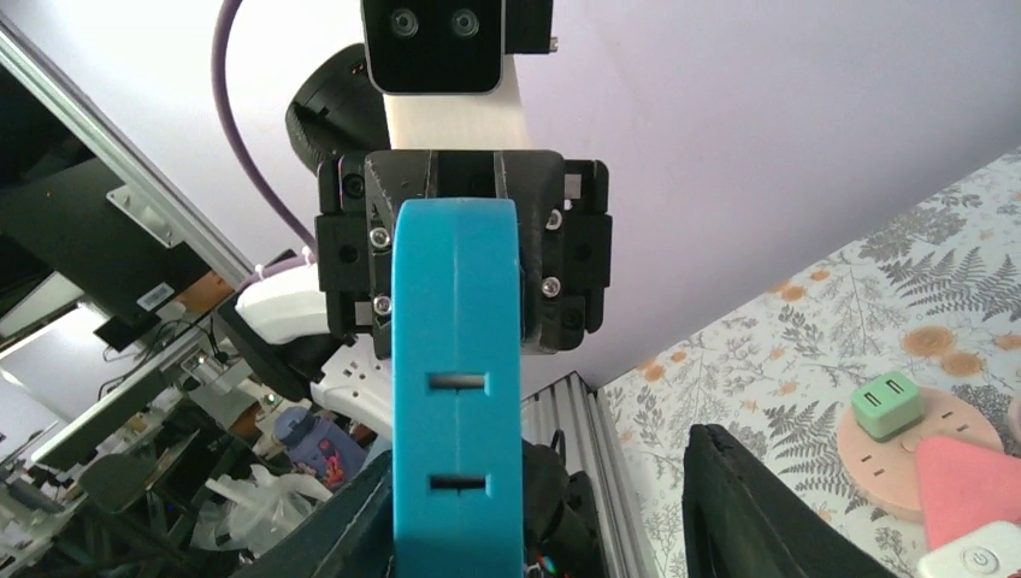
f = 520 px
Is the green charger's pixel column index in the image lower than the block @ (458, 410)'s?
no
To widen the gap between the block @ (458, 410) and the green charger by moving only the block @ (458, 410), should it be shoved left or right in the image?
left
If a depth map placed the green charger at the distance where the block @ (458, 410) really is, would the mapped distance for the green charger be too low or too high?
too low
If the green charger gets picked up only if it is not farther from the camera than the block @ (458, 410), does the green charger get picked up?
no
